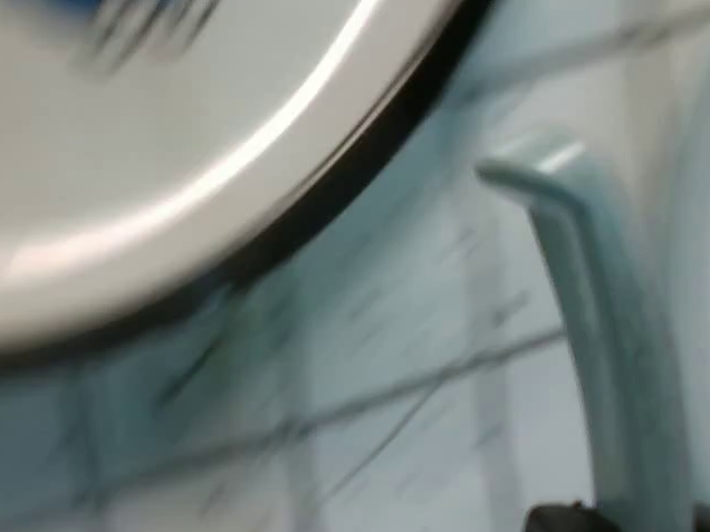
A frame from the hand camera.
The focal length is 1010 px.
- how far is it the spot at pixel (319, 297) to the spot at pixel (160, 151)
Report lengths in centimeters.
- 4.4 centimeters.
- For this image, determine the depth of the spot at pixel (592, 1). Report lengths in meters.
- 0.215 meters.
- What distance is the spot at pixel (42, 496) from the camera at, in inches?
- 7.3 inches.
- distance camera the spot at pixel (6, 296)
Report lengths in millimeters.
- 168 millimeters.
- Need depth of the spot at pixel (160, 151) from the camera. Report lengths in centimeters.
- 18.3 centimeters.
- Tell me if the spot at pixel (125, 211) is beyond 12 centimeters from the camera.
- Yes.
